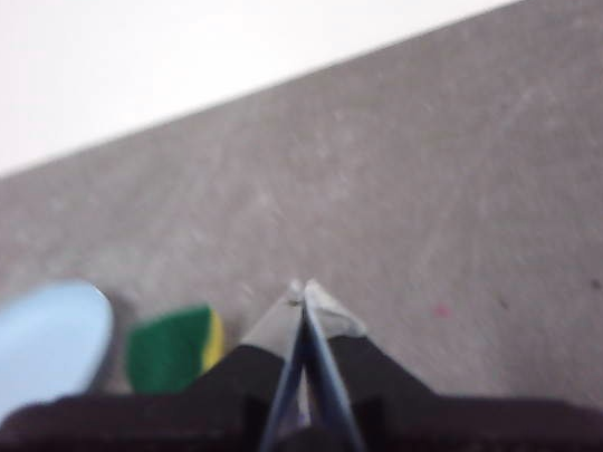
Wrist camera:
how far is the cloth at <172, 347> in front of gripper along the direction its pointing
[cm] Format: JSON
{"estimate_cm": 16.2}
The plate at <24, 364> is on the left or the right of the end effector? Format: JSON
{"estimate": "left"}
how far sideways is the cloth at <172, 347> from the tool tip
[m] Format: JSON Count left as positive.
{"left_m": 0.087}
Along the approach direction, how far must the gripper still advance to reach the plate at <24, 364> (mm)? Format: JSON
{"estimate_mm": 236}
